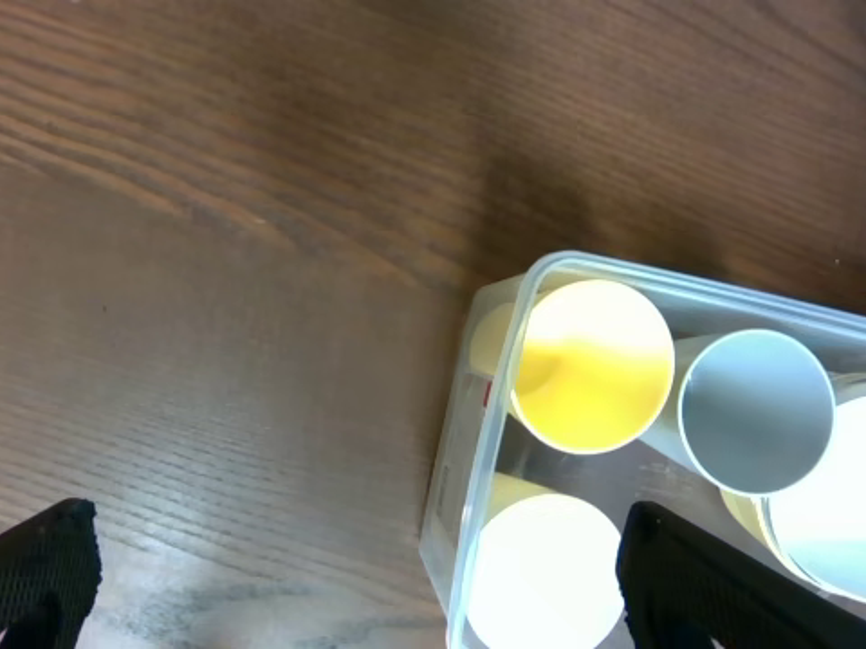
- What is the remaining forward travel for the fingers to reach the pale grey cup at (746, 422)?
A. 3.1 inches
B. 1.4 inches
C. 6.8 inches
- C
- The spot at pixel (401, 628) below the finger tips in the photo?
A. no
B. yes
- B
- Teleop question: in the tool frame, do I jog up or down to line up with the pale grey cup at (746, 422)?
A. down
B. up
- A
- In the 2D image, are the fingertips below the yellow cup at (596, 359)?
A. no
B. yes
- B
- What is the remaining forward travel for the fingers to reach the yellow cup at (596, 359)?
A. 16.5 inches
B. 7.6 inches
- B
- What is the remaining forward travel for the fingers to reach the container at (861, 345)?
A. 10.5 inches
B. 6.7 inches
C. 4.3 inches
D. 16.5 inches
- B
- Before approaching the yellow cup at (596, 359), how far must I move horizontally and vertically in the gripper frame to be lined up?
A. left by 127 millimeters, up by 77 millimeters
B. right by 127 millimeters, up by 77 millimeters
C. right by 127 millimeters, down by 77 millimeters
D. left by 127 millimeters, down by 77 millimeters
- C
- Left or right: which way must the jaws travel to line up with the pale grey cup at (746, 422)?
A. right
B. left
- A
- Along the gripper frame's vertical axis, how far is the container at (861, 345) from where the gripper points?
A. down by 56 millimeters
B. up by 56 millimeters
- A
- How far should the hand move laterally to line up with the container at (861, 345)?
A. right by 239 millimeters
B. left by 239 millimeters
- A
